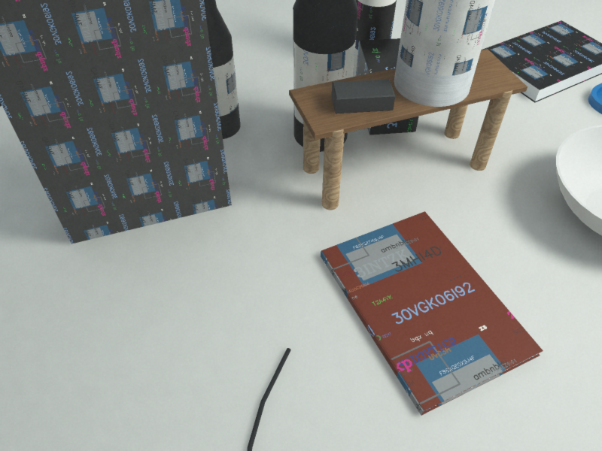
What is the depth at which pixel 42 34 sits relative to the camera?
45.8 cm

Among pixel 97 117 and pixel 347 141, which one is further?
pixel 347 141

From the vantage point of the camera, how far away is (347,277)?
599 mm

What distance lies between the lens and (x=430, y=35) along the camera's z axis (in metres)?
0.554

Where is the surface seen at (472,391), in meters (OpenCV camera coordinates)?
(0.165, 0.160, 0.525)

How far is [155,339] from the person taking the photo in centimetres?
56.1

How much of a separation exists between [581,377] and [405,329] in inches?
6.88

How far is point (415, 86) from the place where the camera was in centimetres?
60.5

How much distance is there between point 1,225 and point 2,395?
0.747 ft

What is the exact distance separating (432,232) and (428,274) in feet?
0.204

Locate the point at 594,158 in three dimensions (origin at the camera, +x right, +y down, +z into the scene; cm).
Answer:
(37.8, -8.6, 70.4)

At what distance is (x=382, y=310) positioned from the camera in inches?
22.50

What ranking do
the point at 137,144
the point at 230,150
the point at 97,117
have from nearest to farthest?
the point at 97,117 → the point at 137,144 → the point at 230,150

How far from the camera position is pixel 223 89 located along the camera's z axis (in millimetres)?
709

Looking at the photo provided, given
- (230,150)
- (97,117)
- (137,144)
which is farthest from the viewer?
(230,150)

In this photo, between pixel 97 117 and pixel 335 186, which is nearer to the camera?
pixel 97 117

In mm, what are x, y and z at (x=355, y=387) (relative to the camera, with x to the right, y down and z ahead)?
(53, 156, 527)

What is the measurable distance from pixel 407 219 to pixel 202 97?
0.910ft

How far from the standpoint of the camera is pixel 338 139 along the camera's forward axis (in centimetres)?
59.4

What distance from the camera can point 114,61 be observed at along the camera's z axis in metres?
0.496

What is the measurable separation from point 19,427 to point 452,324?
42.6 centimetres

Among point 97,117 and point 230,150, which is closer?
point 97,117

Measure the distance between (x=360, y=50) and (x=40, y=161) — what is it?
0.462 m
